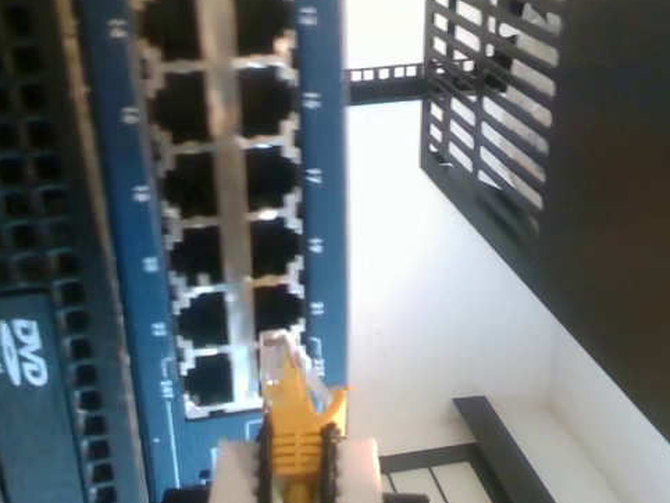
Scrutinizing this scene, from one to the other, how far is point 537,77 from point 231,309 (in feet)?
1.020

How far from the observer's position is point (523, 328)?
3.236m

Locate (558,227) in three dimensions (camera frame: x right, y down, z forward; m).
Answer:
(0.111, -0.012, 0.428)

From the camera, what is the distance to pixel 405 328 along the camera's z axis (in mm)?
3068

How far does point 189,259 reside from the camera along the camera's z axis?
0.524ft

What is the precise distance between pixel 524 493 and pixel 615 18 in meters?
2.867

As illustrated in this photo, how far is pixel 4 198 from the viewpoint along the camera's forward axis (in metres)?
0.134

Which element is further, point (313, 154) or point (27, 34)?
point (313, 154)

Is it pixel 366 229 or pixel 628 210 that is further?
pixel 366 229

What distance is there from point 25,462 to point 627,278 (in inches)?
10.95

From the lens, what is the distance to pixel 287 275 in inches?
6.56

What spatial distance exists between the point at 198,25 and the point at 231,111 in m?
0.016

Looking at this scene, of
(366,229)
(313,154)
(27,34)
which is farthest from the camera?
(366,229)

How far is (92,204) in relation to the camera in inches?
5.53

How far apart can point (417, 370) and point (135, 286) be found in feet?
10.103

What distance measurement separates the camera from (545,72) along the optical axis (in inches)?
16.70

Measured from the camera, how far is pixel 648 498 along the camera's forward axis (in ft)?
9.258

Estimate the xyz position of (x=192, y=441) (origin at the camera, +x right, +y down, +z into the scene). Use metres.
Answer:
(-0.030, 0.040, 0.177)

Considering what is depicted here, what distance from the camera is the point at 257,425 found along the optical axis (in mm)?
180

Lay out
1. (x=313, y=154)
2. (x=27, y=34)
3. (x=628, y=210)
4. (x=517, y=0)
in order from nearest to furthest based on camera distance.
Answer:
(x=27, y=34), (x=313, y=154), (x=628, y=210), (x=517, y=0)

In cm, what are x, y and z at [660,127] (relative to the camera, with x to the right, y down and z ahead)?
(12.4, -4.7, 33.2)

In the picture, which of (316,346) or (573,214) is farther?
(573,214)

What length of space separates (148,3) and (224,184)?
0.035 m
